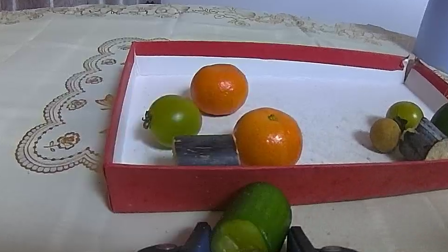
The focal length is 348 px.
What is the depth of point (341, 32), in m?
0.579
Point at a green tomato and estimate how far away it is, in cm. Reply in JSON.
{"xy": [174, 120], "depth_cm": 21.2}
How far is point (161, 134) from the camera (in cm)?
21.2
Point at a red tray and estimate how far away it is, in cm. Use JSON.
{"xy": [307, 185], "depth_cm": 18.4}
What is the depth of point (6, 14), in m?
0.497
